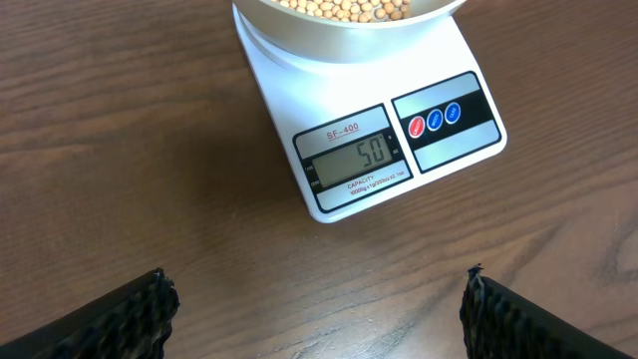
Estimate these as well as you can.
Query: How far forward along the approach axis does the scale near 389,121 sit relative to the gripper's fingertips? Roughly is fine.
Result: 15 centimetres.
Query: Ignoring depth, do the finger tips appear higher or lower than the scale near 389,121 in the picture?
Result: Lower.
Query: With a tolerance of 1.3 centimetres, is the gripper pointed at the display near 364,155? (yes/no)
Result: No.
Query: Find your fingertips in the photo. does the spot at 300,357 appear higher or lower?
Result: Lower.
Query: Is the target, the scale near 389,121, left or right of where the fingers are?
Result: Right.
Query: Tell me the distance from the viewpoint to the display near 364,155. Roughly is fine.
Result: 22 centimetres.
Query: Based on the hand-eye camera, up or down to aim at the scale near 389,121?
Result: Up.
